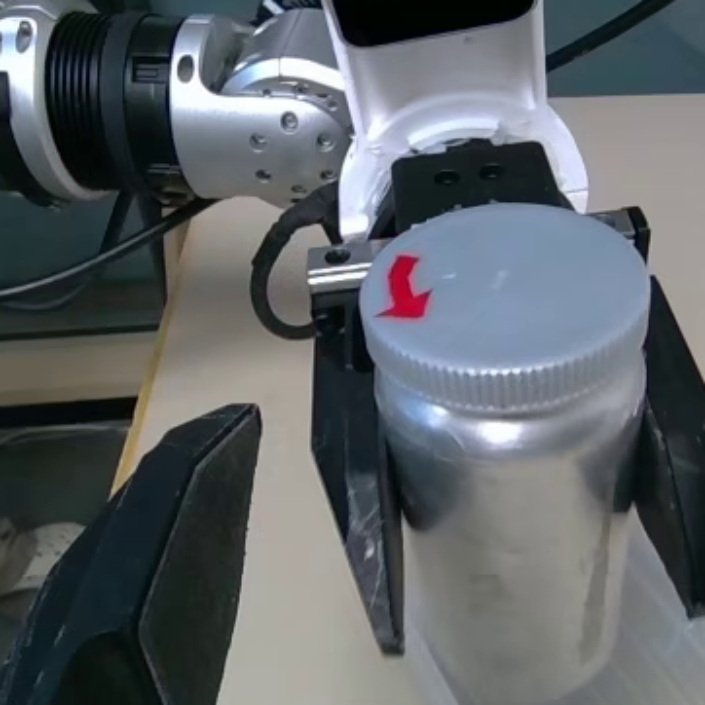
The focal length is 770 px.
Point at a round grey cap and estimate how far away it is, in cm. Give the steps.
Location: (501, 308)
Opposite edges: (361, 308), (647, 308)
Size in pixels = 647 − 361 = 286 px
True size ≈ 4.6 cm
Depth = focal length × true size / size in pixels = 770 × 4.6 / 286 = 12.4 cm
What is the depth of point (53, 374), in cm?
123.9
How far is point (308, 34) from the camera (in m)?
0.255
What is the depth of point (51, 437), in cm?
123.6
